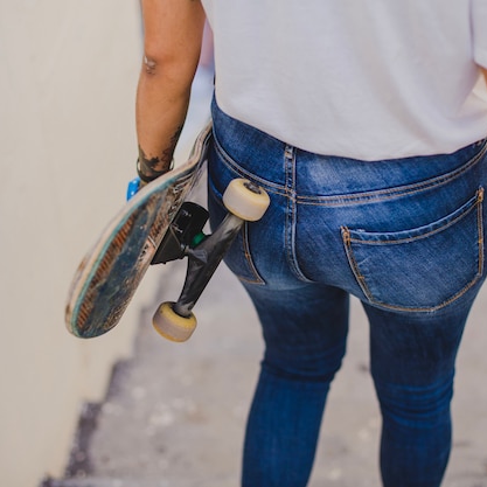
Sanity check: how long is the skateboard truck really? Tell me briefly.
around 0.7 feet
